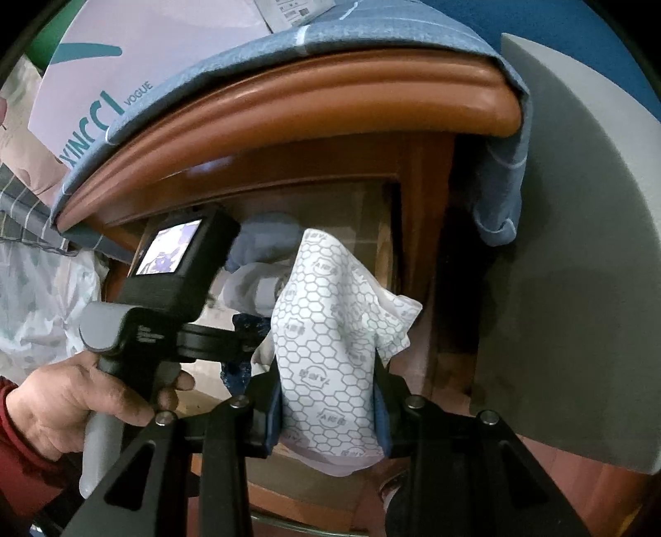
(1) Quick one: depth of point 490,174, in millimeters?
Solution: 107 mm
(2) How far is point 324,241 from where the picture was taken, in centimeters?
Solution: 11.4 cm
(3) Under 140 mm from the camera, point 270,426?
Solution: yep
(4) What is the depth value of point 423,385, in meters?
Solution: 0.439 m
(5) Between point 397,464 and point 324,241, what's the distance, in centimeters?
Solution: 48.4 cm
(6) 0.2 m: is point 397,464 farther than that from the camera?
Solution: yep
